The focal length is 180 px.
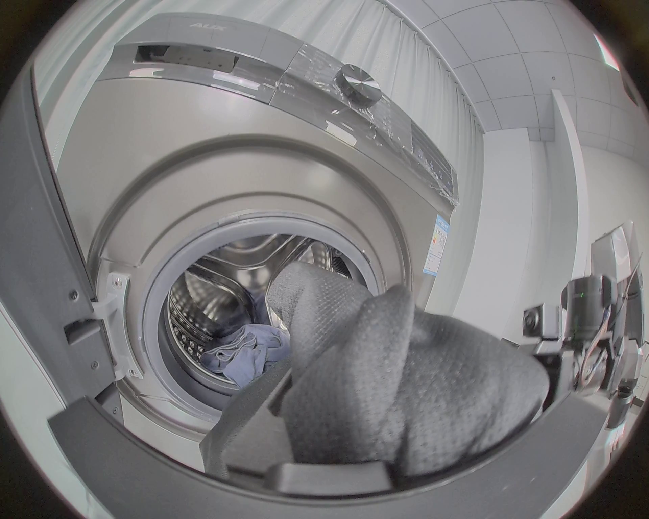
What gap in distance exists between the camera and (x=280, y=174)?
157mm

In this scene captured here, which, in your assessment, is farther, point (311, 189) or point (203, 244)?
point (311, 189)

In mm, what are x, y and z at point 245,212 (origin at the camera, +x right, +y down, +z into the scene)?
(-73, -43, 150)

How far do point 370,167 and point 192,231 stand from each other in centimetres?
19.8

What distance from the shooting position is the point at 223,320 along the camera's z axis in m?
0.45

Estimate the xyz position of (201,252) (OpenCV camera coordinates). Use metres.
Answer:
(-0.108, -0.006, 0.135)

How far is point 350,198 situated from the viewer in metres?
0.20

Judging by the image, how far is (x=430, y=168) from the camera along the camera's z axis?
23.1cm

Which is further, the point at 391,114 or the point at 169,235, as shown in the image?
the point at 391,114

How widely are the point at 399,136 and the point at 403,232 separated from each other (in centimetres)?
13.5

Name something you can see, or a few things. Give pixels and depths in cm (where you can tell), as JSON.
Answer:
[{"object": "dark grey garment", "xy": [406, 393]}, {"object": "blue garment", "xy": [246, 352], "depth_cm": 30.1}]

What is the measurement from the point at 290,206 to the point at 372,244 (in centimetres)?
12.1

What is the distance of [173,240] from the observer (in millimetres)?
124

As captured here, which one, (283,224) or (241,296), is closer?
(283,224)

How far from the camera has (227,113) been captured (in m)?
0.11

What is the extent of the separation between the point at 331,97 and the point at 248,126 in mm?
91

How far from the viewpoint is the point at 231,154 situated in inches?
5.12

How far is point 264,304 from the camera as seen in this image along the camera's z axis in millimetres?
469
